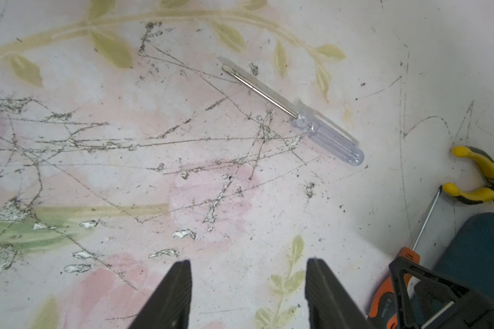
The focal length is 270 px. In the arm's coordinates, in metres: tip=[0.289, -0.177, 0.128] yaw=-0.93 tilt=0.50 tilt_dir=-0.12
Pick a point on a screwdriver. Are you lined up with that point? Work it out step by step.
Screwdriver: at (384, 318)
Where the gripper would land: (196, 180)
Error right in the picture ≈ 0.174 m
Error up in the picture ≈ -0.142 m
Picture right, in the arm's axes = (cos(yaw), sin(yaw)) = (cos(-0.93), sin(-0.93)) = (0.598, -0.802)
Picture up, in the arm's axes = (-sin(yaw), cos(yaw)) = (0.802, 0.598)
Move = error right * picture right + error up * picture up = 0.174 * (0.598, -0.802) + (-0.142) * (0.802, 0.598) = (-0.010, -0.224) m
Target = tip + move = (0.289, -0.177) + (-0.010, -0.224) = (0.279, -0.401) m
Distance to move = sqrt((-0.010)^2 + (-0.224)^2) = 0.224 m
Lined up (within 0.02 m)? 0.224 >= 0.02, so no
